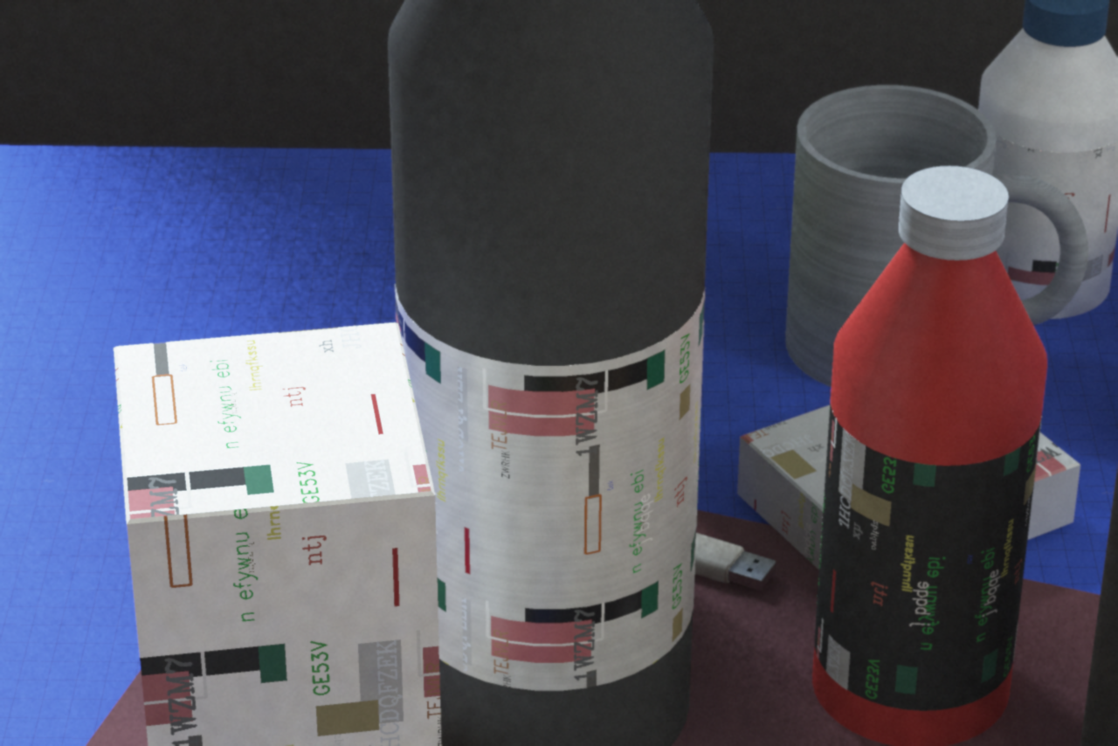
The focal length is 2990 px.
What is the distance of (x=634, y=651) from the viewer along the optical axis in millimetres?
881

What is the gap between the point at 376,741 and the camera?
2.432 ft

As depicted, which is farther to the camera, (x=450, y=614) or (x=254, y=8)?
(x=254, y=8)

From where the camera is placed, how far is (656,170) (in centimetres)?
79.2

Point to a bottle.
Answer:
(1058, 140)

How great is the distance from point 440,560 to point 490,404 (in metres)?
0.065

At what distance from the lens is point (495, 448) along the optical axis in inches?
32.81

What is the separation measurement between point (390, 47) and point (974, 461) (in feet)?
0.681

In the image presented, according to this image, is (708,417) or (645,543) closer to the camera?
(645,543)

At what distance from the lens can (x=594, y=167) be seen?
2.564 feet

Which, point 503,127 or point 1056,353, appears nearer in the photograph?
point 503,127

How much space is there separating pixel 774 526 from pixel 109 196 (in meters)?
0.336

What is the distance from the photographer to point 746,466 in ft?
3.330

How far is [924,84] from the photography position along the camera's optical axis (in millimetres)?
1384

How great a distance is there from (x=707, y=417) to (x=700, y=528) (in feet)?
0.225

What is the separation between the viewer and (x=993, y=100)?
1089 mm

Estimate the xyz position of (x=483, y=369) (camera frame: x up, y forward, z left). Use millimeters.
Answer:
(1, 820, 21)

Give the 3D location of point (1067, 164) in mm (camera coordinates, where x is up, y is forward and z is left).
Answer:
(76, 1085, -185)
